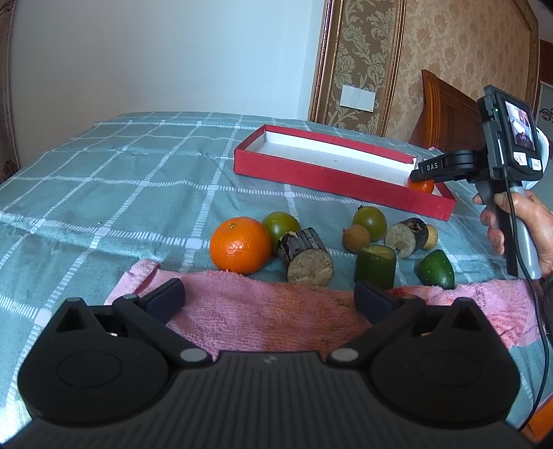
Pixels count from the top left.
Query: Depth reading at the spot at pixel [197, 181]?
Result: Maybe 306 millimeters.
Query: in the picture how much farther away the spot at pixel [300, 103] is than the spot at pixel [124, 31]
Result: The spot at pixel [300, 103] is farther by 339 millimeters.
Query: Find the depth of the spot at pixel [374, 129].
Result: It's about 1041 millimeters away.
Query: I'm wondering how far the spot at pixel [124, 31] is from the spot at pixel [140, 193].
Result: I get 799 millimeters.
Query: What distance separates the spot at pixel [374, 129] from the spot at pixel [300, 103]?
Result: That's roughly 365 millimeters.
